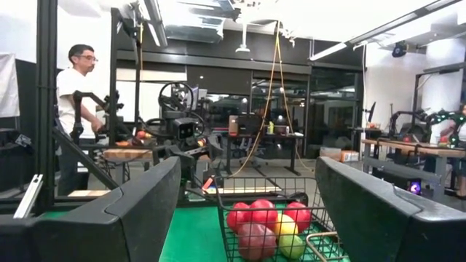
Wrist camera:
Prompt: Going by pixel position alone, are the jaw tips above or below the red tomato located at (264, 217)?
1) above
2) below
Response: 1) above

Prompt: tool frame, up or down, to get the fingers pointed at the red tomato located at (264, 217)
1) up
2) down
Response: 2) down

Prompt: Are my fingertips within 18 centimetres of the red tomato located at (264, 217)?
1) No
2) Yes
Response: 1) No

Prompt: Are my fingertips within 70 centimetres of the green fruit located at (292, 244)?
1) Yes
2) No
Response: 1) Yes

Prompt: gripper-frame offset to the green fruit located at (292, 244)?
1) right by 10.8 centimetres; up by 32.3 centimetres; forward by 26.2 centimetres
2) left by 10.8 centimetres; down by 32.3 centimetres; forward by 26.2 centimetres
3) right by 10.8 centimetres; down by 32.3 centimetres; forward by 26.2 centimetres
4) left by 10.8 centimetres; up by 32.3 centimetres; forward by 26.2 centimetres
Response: 3) right by 10.8 centimetres; down by 32.3 centimetres; forward by 26.2 centimetres

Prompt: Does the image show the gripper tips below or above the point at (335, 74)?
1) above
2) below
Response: 2) below

